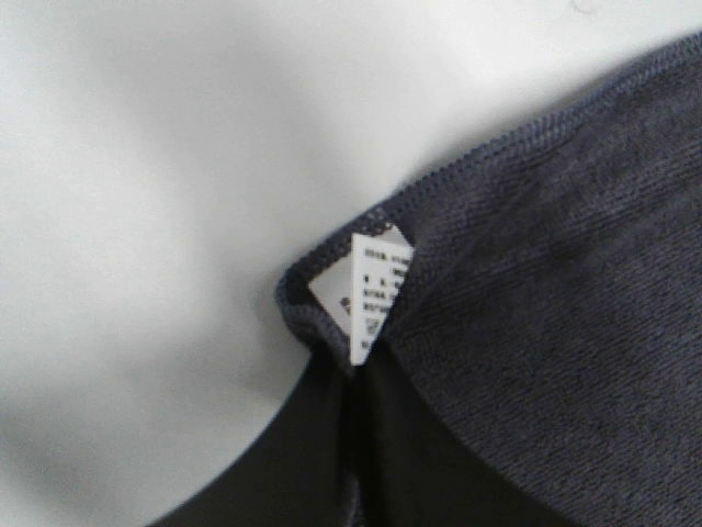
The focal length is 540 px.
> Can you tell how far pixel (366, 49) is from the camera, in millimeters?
About 128 mm.
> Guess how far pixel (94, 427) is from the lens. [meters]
I'd estimate 0.121 m.
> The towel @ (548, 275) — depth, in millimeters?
Roughly 137 mm from the viewpoint.
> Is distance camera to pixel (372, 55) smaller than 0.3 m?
yes
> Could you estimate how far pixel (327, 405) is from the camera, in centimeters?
Close to 8.9 cm.
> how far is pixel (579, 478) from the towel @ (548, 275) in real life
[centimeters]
Approximately 5.1 cm.
